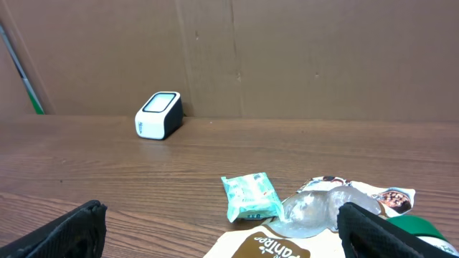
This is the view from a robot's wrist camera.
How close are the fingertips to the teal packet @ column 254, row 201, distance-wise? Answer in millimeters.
223 mm in a straight line.
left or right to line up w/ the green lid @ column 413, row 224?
Right.
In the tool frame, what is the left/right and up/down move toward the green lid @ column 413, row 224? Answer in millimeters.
The in-plane displacement from the gripper axis to the green lid @ column 413, row 224 amounts to 177 mm right and 104 mm down.
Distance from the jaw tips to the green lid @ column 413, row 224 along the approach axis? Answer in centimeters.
It's 9.1 cm.
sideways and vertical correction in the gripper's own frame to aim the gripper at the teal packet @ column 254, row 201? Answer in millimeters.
It's 34 mm right and 144 mm down in the gripper's frame.
